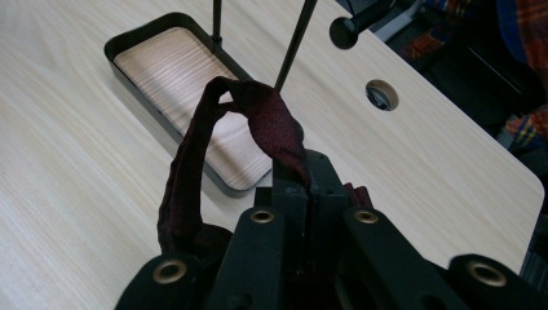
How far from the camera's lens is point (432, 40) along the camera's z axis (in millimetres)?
1116

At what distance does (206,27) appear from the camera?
0.34 metres

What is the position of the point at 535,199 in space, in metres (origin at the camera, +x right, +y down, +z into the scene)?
(0.348, 0.058, 0.368)

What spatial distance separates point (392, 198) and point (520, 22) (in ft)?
2.52

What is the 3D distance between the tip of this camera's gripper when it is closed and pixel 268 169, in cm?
17.1

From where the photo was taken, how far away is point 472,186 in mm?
351

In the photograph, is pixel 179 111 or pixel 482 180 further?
pixel 482 180

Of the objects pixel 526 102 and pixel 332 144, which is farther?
pixel 526 102

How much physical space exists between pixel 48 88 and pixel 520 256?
1.782 ft

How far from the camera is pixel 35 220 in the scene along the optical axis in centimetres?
22.6

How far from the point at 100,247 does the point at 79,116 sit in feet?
0.41

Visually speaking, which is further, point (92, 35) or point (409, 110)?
point (409, 110)

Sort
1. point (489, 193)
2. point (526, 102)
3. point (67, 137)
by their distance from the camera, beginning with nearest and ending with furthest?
point (67, 137)
point (489, 193)
point (526, 102)

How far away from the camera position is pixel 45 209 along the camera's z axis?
230mm

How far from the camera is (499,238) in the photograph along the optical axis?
330 millimetres

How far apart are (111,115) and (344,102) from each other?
0.26 metres

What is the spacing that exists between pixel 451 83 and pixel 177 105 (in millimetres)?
1594

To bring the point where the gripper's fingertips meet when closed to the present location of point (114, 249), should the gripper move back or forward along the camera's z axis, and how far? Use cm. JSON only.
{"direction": "forward", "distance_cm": 11.8}

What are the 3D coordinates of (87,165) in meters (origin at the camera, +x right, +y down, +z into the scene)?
(-0.167, 0.009, 0.251)

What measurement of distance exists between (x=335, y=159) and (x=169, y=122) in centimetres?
17.9

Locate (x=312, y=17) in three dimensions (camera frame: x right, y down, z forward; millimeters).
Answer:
(56, -199, 401)

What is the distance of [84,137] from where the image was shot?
10.24 inches

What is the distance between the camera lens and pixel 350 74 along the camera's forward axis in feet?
1.23

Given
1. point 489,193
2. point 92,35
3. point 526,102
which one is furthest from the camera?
point 526,102

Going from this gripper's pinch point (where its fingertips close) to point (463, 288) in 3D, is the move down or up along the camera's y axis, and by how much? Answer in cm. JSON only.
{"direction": "down", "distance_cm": 1.8}

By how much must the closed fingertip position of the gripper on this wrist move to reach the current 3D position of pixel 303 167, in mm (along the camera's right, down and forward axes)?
(1, -5, -22)

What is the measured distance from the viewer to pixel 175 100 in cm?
28.6
